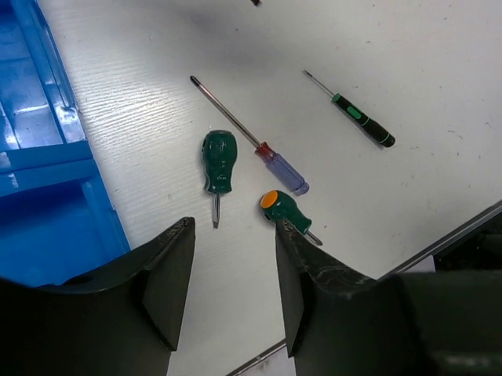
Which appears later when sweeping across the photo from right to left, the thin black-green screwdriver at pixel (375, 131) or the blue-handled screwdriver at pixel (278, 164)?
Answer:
The blue-handled screwdriver.
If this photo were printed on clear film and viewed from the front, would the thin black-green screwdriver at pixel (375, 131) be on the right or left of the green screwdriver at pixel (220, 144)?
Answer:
Right.
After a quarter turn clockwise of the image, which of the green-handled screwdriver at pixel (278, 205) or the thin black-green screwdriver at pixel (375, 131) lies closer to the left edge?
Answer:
The green-handled screwdriver.
